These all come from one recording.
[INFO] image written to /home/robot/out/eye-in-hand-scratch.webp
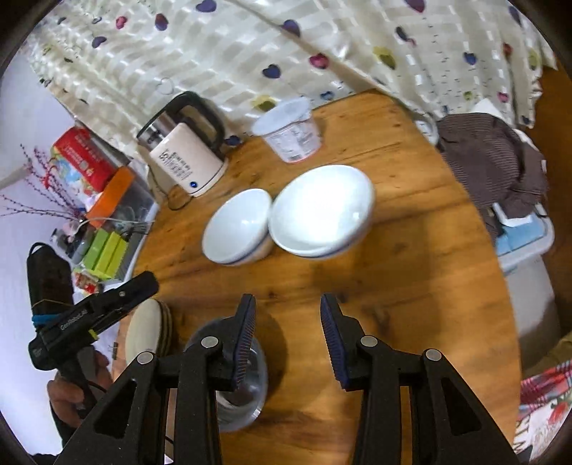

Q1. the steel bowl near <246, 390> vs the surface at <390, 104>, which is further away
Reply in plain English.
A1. The more distant is the surface at <390, 104>.

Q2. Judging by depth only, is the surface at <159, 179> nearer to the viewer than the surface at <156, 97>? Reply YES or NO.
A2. NO

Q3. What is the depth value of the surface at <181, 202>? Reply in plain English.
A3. Maybe 59.5 centimetres.

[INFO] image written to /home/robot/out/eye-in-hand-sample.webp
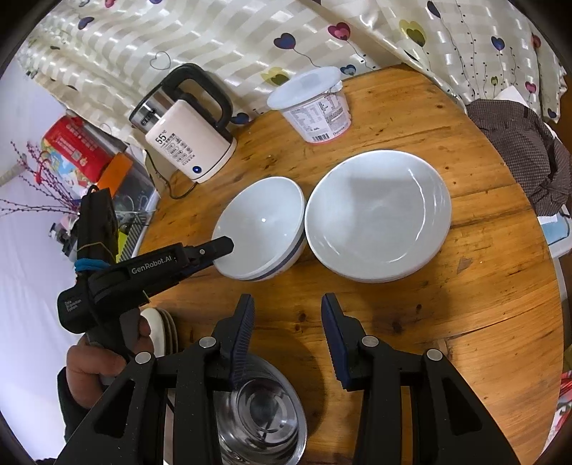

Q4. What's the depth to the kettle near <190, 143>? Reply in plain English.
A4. Approximately 38.6 centimetres.

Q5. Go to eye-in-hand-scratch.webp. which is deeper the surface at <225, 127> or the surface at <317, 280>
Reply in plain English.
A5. The surface at <225, 127> is more distant.

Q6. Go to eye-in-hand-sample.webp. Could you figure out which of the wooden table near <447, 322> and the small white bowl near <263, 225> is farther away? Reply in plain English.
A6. It's the small white bowl.

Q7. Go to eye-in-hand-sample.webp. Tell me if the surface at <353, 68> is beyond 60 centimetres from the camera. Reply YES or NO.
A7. NO

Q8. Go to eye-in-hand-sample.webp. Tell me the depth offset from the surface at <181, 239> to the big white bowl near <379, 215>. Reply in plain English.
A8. That's about -22.5 centimetres.

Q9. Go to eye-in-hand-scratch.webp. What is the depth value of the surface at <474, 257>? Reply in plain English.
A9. Roughly 15.8 centimetres from the viewpoint.

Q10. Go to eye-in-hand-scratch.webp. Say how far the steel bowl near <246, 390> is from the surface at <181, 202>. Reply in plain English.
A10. I get 55.5 centimetres.

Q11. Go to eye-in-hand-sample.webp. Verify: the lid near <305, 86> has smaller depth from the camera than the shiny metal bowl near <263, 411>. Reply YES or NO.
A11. NO

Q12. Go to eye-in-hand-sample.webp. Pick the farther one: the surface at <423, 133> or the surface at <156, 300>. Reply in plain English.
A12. It would be the surface at <156, 300>.

